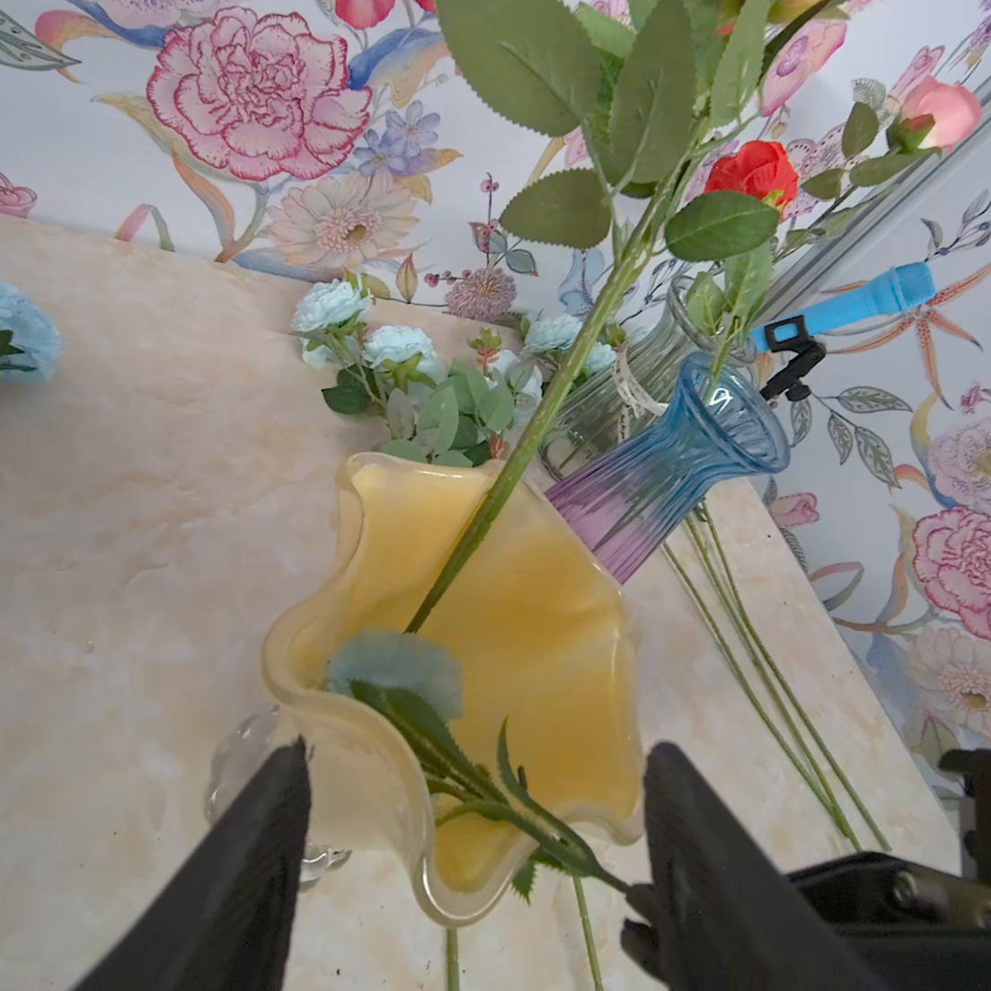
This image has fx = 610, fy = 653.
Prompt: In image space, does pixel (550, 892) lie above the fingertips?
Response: no

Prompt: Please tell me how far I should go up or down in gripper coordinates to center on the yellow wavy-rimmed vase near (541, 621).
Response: 8.8 centimeters down

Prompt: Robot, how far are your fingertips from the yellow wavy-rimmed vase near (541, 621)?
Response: 15.8 centimeters

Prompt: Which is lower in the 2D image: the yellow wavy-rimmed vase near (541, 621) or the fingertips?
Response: the fingertips

